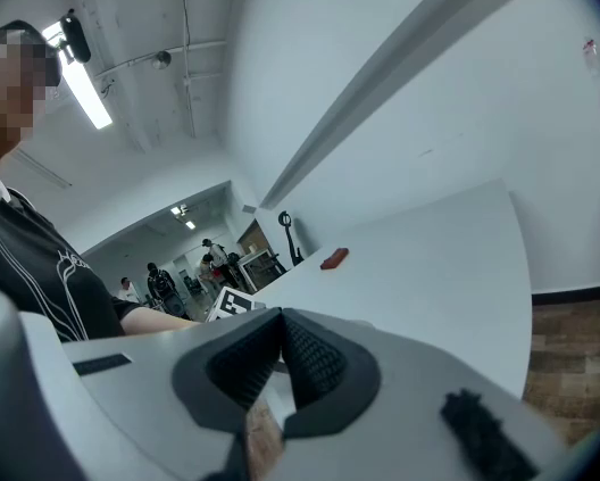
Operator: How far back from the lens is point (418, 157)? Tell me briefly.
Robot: Roughly 0.75 m.
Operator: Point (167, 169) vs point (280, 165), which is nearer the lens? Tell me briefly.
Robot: Point (280, 165).
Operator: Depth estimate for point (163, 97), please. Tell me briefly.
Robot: The camera is 1.37 m from point (163, 97).
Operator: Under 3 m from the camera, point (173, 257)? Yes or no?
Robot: no
